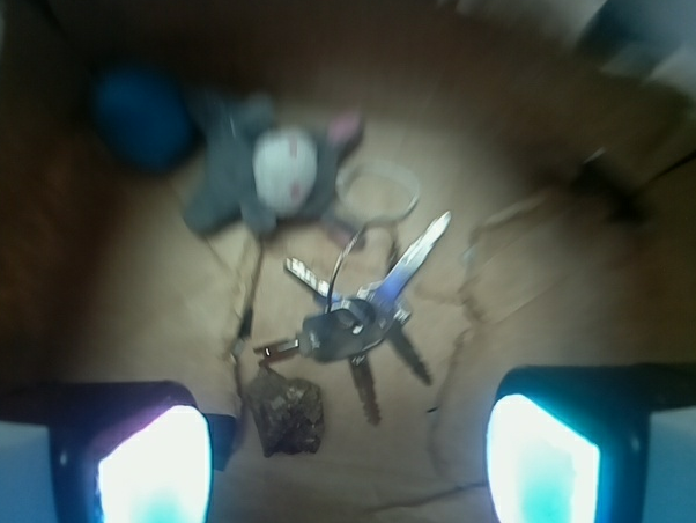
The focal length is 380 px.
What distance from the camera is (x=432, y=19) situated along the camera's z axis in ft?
0.464

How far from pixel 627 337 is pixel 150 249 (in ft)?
0.739

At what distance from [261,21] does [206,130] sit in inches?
1.89

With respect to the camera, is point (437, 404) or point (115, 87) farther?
point (437, 404)

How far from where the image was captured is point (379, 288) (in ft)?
0.600

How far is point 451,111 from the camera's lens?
18.1 cm

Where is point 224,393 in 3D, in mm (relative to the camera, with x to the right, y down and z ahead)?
(-56, 61, 170)

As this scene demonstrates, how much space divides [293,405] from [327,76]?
14.5 cm

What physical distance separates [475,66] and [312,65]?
0.230 ft

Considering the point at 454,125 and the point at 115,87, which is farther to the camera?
the point at 454,125

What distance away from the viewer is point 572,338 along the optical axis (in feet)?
0.612

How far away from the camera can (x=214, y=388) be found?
16.9 centimetres

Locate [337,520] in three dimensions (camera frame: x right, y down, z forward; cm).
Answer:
(-0.5, 12.2, 17.3)

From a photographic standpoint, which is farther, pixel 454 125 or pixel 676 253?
pixel 454 125

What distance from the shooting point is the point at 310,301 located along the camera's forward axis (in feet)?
0.587

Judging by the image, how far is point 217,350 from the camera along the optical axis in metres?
0.171

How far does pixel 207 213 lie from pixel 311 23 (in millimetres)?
87

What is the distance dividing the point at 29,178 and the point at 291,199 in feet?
0.367

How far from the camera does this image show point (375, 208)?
0.606ft

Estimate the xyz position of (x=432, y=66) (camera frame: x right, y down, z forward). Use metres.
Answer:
(0.037, -0.084, 0.163)

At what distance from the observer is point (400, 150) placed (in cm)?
18.7
